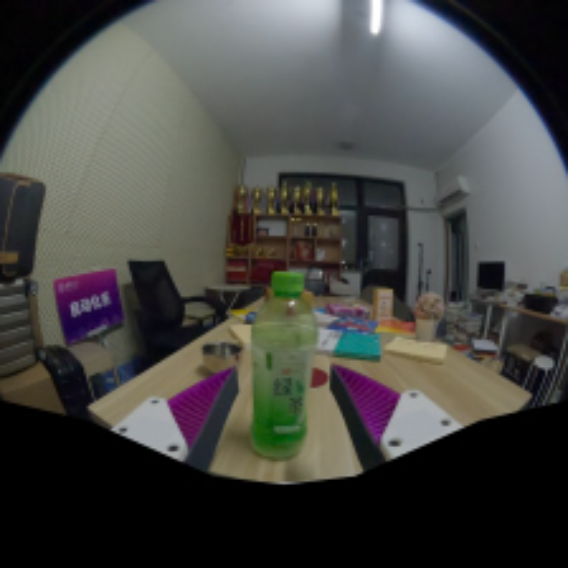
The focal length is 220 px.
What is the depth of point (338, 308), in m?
0.986
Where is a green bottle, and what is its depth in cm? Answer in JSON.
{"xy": [285, 330], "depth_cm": 18.0}
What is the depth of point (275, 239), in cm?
339.3
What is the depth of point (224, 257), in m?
3.286
